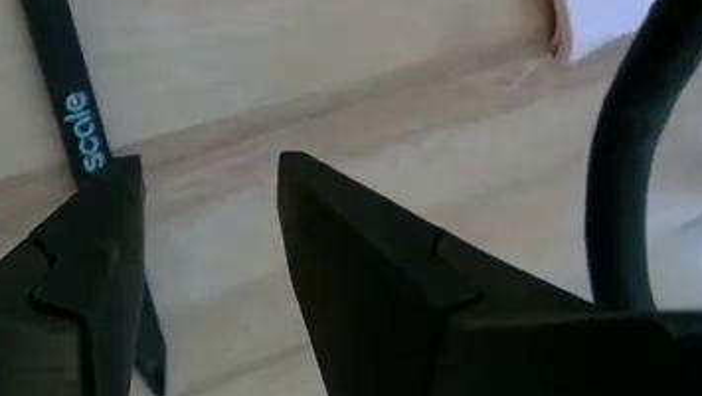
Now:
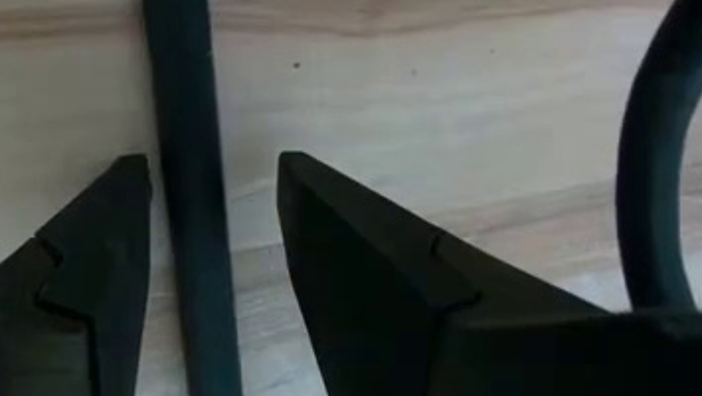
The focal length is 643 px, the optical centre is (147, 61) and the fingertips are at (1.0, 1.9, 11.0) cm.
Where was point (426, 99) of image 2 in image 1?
[246, 18]
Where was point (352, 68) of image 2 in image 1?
out of view
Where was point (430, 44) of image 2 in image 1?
out of view
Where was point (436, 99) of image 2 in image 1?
[254, 17]
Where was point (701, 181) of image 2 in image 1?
[468, 63]
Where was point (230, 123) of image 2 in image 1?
[101, 46]
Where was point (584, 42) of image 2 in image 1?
out of view
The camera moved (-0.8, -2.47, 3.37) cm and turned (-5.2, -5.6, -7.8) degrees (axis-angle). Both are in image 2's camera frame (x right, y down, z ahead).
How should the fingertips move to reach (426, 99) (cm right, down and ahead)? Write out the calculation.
Same point in image 1: (246, 18)
Lens distortion: small
Without the rotation = (246, 18) rotated by (5.2, 5.6, 7.8) degrees = (322, -24)
Parallax in y = -24 − 99 = -123 px
Pixels from centre = -24 − 61 = -85 px
Depth = (focal length × move down − pixels from centre × move ahead) ÷ parallax = (643 × (-2.47) − (-85) × 3.37) ÷ (-123) = (-1588.21 − (-286.45)) ÷ (-123) = -1301.76 ÷ (-123) = 10.6 cm
Right of the camera = (x − centre x) × depth ÷ focal length = (426 − 147) × 10.6 ÷ 643 = 4.6 cm
Down from the camera = (y − centre y) × depth ÷ focal length = (99 − 61) × 10.6 ÷ 643 = 0.6 cm
From the fingertips = (right, down, depth) − fingertips = (4.6, 0.6, 10.6) − (1.0, 1.9, 11.0) = (3.6, -1.3, -0.4) cm
Between the fingers? maybe
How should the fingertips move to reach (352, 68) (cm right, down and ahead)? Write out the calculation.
Same point in image 1: out of view, so can't triangulate
Depth by eye ≈ 10.0 cm
Right of the camera = (x − centre x) × depth ÷ focal length = (352 − 147) × 10.0 ÷ 643 = 3.2 cm
Down from the camera = (y − centre y) × depth ÷ focal length = (68 − 61) × 10.0 ÷ 643 = 0.1 cm
From the fingertips = (right, down, depth) − fingertips = (3.2, 0.1, 10.0) − (1.0, 1.9, 11.0) = (2.2, -1.8, -1.0) cm
Between the fingers? no
